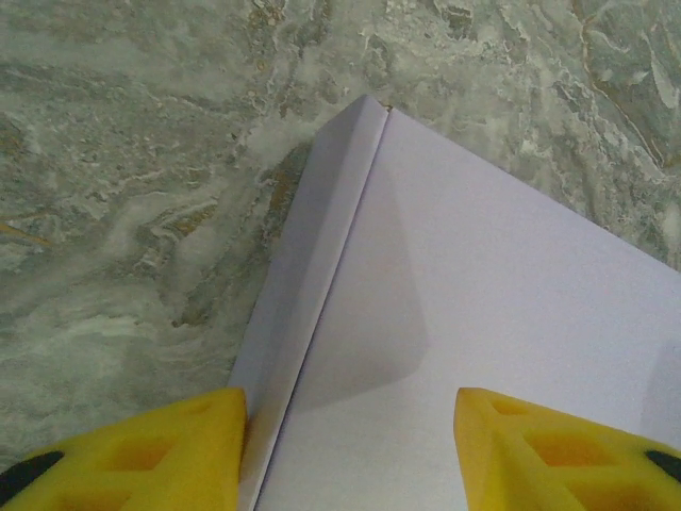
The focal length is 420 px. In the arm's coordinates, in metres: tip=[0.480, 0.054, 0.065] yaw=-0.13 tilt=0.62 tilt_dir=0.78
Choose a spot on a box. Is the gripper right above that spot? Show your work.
Box: pixel (479, 309)
Spot straight below the gripper: (347, 410)
Gap right in the picture ≈ 0.038 m
Gap up in the picture ≈ 0.021 m
Picture right, in the arm's axes = (cos(yaw), sin(yaw)) = (cos(-0.13), sin(-0.13)) = (0.992, -0.130)
Picture up, in the arm's axes = (-sin(yaw), cos(yaw)) = (0.130, 0.992)
Move = gap right × picture right + gap up × picture up = 0.038 × (0.992, -0.130) + 0.021 × (0.130, 0.992) = (0.040, 0.016) m
Goal = tip + move = (0.480, 0.054) + (0.040, 0.016) = (0.520, 0.070) m
Length of the move = √(0.040² + 0.016²) = 0.043 m
Lined up (within 0.02 m)? 0.043 ≥ 0.02, so no
